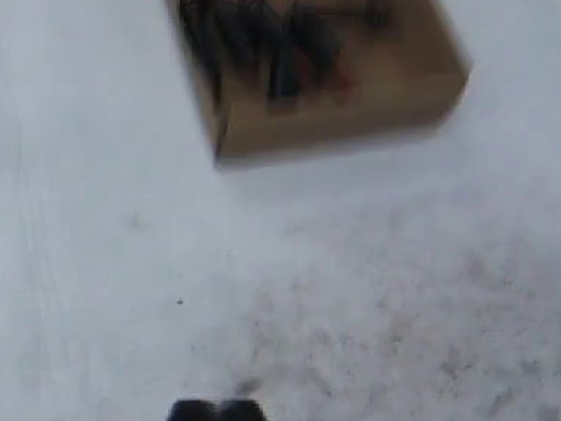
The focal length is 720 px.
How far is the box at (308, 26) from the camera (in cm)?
45.6
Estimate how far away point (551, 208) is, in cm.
45.5
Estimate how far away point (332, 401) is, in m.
0.38
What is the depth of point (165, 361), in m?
0.38
